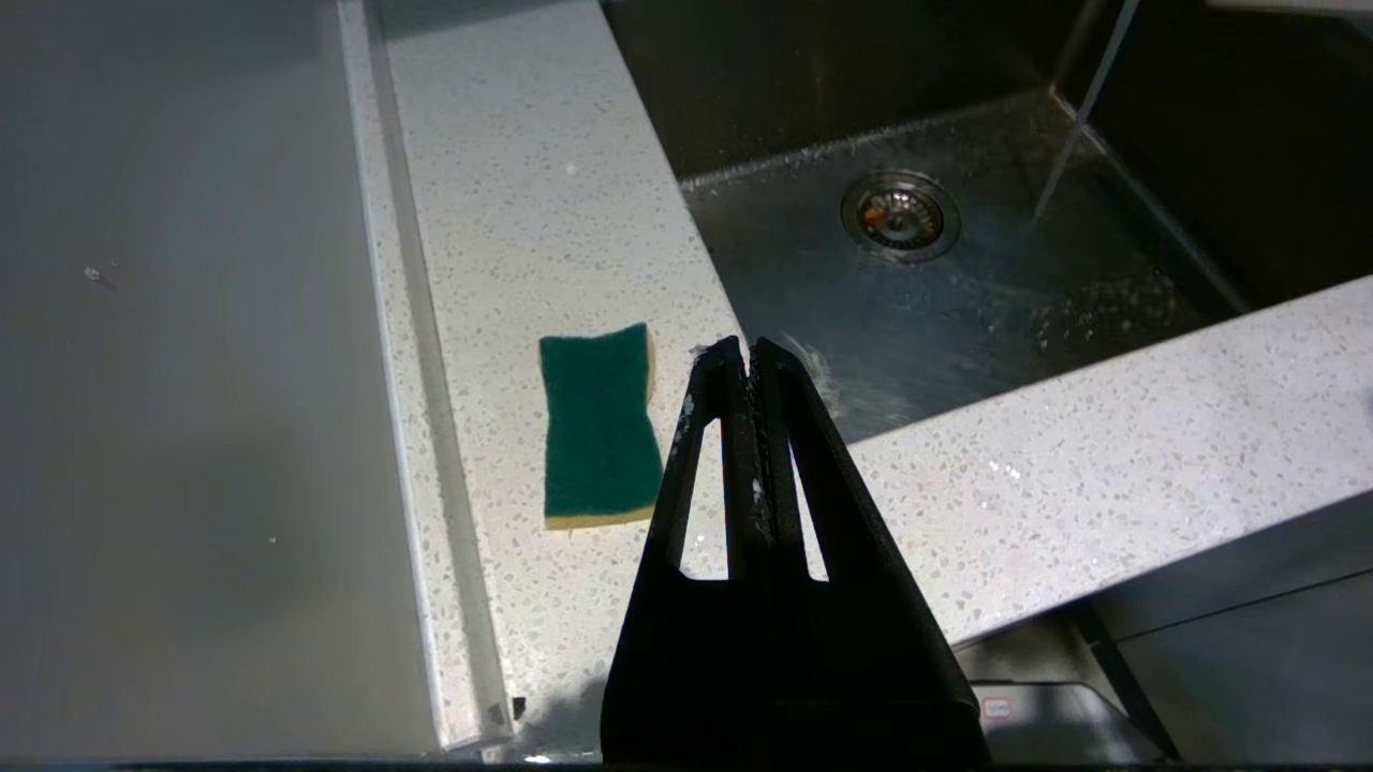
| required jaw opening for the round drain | 0.12 m |
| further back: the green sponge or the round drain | The round drain |
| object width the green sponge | 0.05 m |
